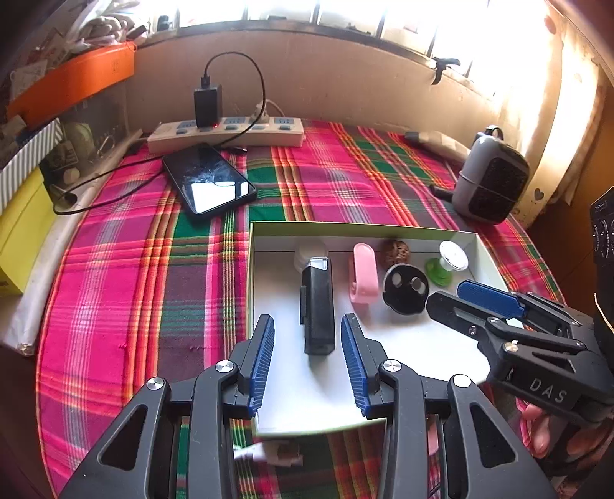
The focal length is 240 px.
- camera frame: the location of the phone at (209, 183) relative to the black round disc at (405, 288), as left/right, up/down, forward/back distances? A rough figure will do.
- left by 188 millimetres, up by 108 millimetres and forward by 62 millimetres
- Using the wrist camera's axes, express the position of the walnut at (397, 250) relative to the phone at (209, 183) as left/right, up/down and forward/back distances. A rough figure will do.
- right by 187 millimetres, down by 77 millimetres and back by 45 millimetres
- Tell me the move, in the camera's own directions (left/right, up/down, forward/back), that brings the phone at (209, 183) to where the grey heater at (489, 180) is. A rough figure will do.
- right by 355 millimetres, up by 23 millimetres and back by 4 millimetres
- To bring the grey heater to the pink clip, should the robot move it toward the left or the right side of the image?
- left
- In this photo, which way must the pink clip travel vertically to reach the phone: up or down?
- up
